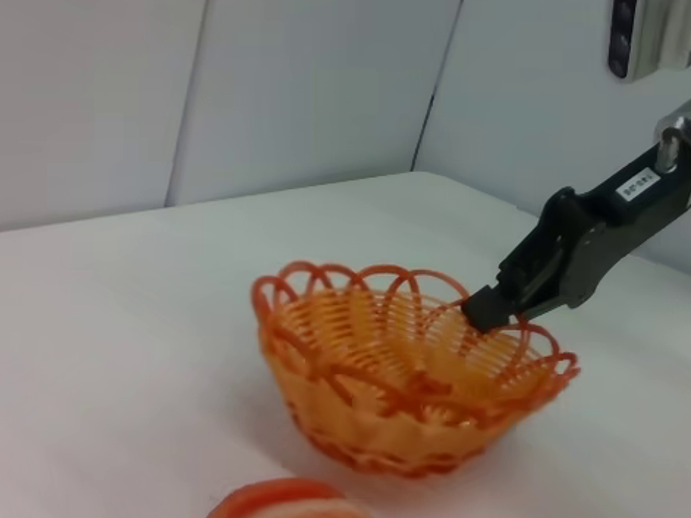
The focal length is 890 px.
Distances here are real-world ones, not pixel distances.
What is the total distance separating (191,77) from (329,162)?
0.727ft

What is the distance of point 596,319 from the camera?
25.40 inches

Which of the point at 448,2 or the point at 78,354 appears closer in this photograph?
the point at 78,354

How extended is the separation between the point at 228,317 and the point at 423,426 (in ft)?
0.581

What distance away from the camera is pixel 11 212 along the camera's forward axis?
51.9 cm

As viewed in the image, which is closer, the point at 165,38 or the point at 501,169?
the point at 165,38

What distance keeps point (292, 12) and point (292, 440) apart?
0.378 meters

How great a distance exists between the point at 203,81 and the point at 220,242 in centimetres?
11.3

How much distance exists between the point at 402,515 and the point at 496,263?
0.371 metres

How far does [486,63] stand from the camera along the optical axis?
89.9 centimetres

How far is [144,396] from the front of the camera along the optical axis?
39.5 cm

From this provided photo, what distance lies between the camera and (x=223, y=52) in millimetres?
615

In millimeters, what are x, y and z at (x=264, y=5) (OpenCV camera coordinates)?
(-57, -180, 631)

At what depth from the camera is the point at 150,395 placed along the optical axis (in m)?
0.397

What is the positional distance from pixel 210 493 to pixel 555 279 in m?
0.180

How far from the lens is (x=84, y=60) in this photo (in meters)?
0.516

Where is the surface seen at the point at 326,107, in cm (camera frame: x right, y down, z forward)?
(-1.6, -12.9, 75.6)

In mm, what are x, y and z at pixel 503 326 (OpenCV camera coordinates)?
(76, 33, 430)

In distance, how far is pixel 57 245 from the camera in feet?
1.703

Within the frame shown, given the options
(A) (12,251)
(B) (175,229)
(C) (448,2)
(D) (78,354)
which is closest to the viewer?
(D) (78,354)

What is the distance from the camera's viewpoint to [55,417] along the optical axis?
0.364m

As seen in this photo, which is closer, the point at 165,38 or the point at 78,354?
the point at 78,354

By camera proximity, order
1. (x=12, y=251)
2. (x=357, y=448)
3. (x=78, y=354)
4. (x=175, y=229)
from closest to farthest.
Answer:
1. (x=357, y=448)
2. (x=78, y=354)
3. (x=12, y=251)
4. (x=175, y=229)
